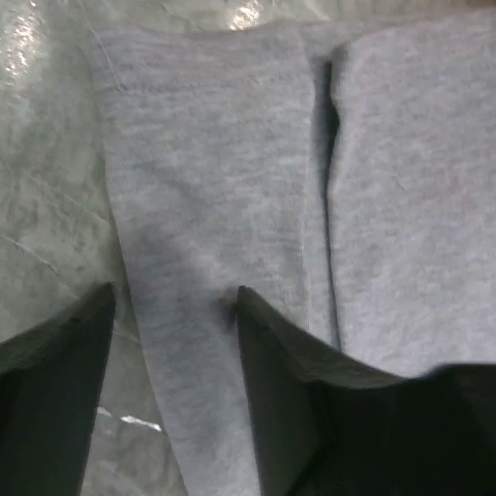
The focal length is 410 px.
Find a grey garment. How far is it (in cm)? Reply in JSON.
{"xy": [208, 113], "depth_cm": 12.8}
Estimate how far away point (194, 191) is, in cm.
13.8
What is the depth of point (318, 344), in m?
0.091
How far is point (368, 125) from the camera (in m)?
0.156
